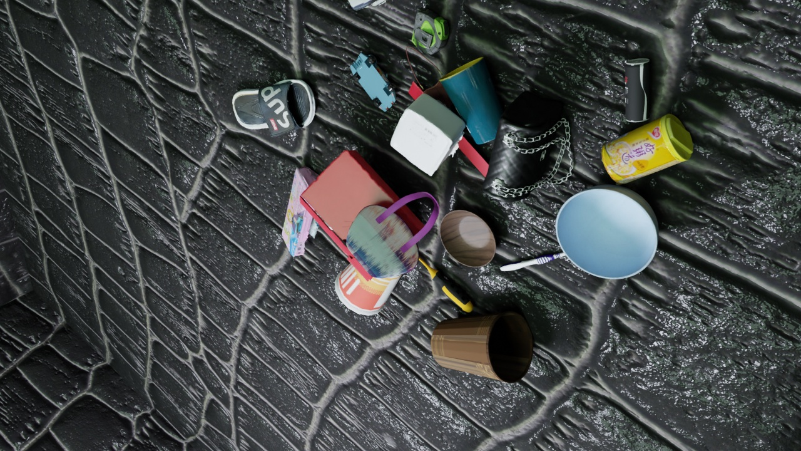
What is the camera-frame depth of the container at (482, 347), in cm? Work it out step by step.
Opposite edges: (431, 345), (533, 345)
Real size across the view ≈ 20.3 cm
Apparent size = 533 - 431 = 102 px
Focal length ≈ 570 px
Depth = focal length · real size / apparent size = 570 · 20.3 / 102 = 113.4 cm
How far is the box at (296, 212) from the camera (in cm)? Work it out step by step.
Opposite edges: (311, 169), (292, 256)
Real size across the view ≈ 20.7 cm
Apparent size = √((311 - 292)² + (256 - 169)²) = 89 px
Depth = focal length · real size / apparent size = 570 · 20.7 / 89 = 132.6 cm
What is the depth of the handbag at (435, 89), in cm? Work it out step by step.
Opposite edges: (405, 47), (455, 112)
Real size across the view ≈ 13.7 cm
Apparent size = √((455 - 405)² + (112 - 47)²) = 82 px
Depth = focal length · real size / apparent size = 570 · 13.7 / 82 = 95.2 cm
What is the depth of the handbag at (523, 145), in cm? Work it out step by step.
Opposite edges: (526, 90), (526, 195)
Real size across the view ≈ 16.1 cm
Apparent size = 195 - 90 = 105 px
Depth = focal length · real size / apparent size = 570 · 16.1 / 105 = 87.4 cm
